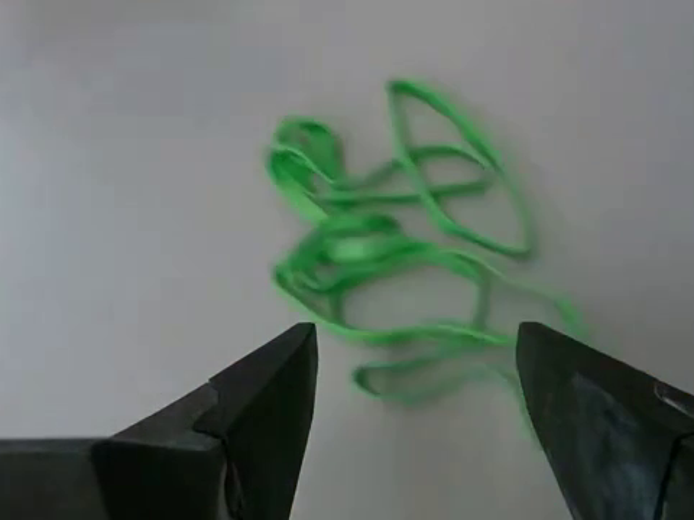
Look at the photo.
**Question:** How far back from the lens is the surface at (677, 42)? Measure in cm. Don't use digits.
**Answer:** Fifteen centimetres.

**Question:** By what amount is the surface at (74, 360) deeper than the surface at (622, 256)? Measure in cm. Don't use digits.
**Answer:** Five centimetres.

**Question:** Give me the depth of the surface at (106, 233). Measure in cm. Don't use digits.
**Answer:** Twenty centimetres.

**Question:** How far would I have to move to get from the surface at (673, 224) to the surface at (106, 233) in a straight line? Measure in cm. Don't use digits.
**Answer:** Twenty-one centimetres.

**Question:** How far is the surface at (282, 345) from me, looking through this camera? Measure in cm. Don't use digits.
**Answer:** Nine centimetres.

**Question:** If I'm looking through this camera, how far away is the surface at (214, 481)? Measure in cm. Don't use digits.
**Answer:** Six centimetres.

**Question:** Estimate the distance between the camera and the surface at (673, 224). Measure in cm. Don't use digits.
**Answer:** Thirteen centimetres.

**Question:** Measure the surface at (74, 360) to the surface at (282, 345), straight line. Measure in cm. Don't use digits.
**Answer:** Fourteen centimetres.

